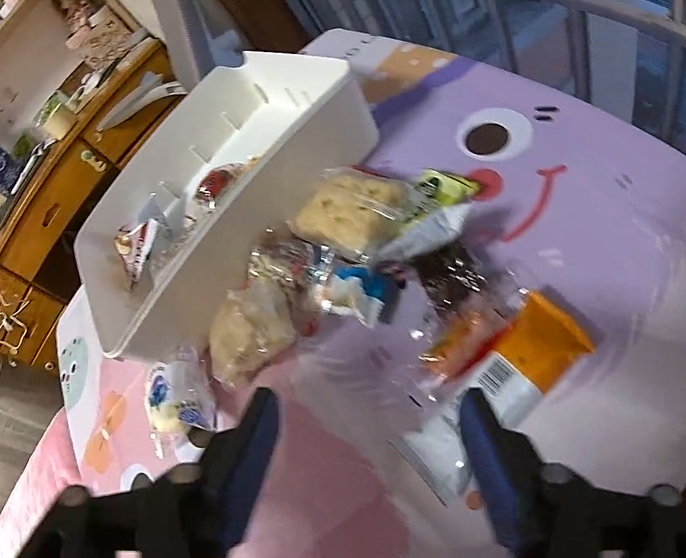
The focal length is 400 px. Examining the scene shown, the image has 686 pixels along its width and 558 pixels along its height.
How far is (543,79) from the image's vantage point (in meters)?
0.421

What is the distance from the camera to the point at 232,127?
1.602ft

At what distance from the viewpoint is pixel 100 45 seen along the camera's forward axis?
3.462ft

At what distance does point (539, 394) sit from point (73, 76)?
1738 mm

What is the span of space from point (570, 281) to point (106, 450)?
480 mm

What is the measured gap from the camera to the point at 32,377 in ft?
3.869

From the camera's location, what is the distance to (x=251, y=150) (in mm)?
457

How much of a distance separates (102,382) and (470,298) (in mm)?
429

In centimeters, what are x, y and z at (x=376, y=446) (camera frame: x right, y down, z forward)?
(2.1, 10.8, 24.2)

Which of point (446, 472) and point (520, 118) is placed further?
point (520, 118)

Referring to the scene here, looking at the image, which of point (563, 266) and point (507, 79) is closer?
point (563, 266)

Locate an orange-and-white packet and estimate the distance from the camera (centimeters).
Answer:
[524, 358], 20.5 centimeters

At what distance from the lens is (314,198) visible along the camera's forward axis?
30.7 cm

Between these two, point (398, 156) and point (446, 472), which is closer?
point (446, 472)

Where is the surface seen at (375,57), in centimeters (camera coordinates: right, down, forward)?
(3.6, -27.4, 43.9)

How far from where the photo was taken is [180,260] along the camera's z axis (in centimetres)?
28.0

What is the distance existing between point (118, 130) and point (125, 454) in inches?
37.97

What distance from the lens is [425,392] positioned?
9.60 inches
